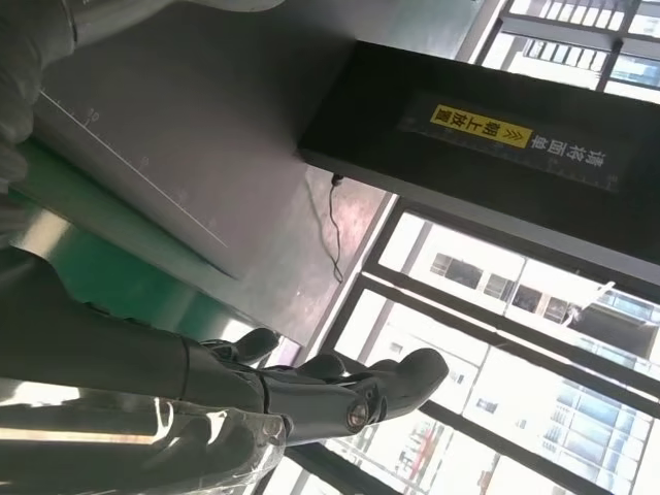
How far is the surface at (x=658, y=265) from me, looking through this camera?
~33.2 cm
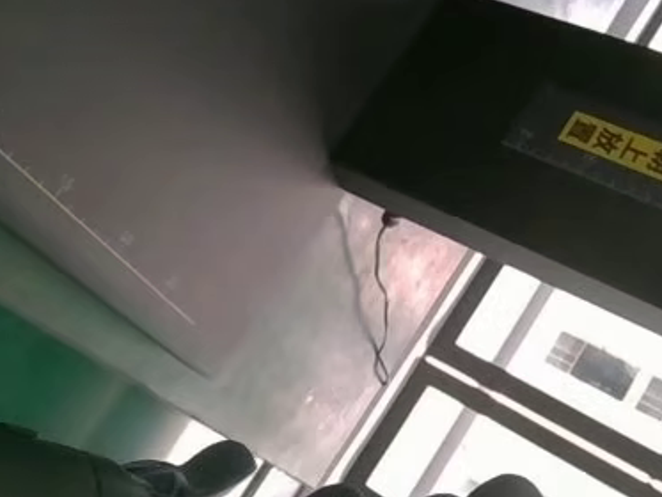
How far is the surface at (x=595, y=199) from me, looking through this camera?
~40.3 cm
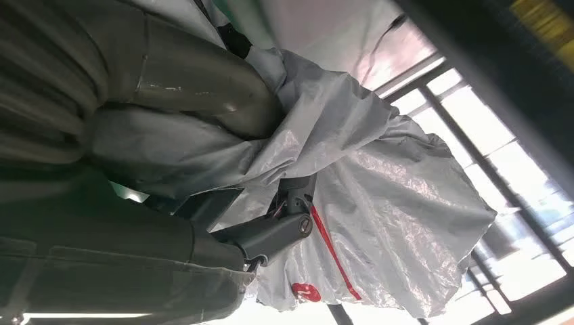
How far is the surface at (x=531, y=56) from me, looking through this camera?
~27.4 cm
